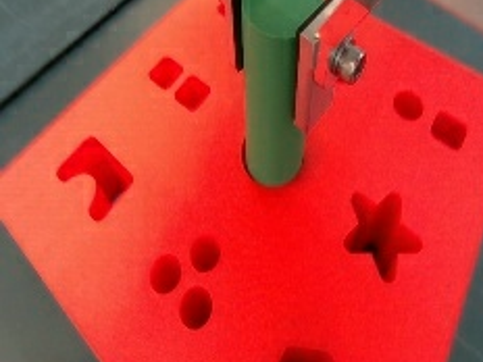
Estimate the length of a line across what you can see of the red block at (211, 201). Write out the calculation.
Actual size: about 24.1 cm
Edge pixels: (28, 149), (468, 275)
Size in the image = sqrt((468 - 28)^2 + (275 - 149)^2) = 458 px
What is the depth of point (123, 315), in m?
0.15
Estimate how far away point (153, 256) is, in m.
0.16
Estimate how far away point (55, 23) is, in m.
0.29
